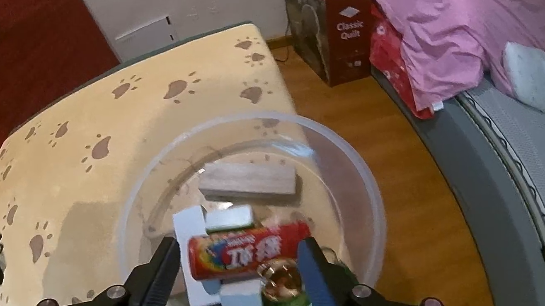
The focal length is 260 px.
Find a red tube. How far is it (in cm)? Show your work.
Location: (250, 250)
Edges: (246, 229), (253, 276)
Size in pixels = sqrt((253 - 246)**2 + (276 - 229)**2) = 48 px
True size ~ 3.4 cm
Depth = focal length * true size / size in pixels = 260 * 3.4 / 48 = 18.4 cm
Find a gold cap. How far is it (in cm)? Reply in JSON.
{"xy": [282, 280], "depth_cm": 16.3}
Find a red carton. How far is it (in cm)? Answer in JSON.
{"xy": [335, 29], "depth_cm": 103.2}
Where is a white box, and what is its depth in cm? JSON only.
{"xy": [185, 225], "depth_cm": 22.1}
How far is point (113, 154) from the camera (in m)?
0.322
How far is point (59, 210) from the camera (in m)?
0.295
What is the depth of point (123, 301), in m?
0.070
